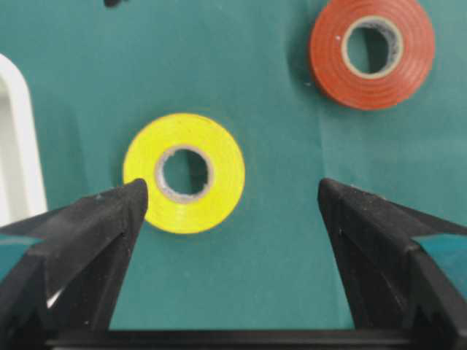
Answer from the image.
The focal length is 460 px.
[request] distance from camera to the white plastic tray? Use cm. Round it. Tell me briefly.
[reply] 31 centimetres.
